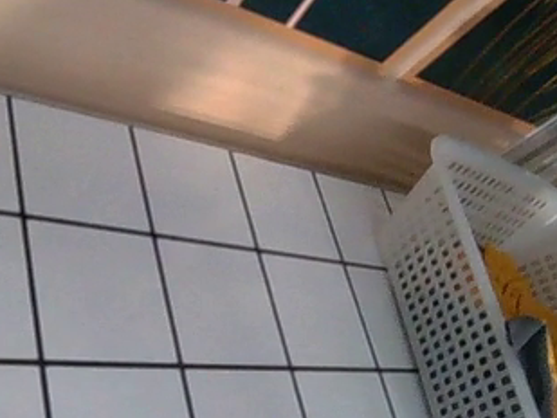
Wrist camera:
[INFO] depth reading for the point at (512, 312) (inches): 27.5
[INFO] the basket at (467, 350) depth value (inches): 22.3
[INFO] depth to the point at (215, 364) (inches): 18.8
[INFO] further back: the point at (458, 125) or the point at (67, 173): point at (458, 125)
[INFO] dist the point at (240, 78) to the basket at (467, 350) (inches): 10.9
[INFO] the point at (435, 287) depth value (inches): 24.0
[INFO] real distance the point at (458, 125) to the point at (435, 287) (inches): 7.9
